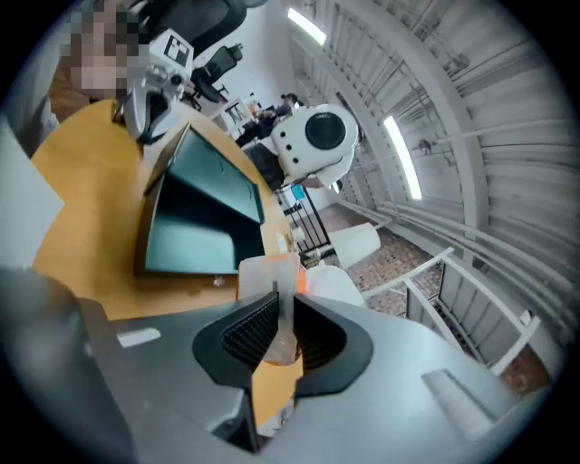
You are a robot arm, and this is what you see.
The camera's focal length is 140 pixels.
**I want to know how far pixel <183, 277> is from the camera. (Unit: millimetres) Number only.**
160

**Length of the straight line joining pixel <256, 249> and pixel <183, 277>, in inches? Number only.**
6.4

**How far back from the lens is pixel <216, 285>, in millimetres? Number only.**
205

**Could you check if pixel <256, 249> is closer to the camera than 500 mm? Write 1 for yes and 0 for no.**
1

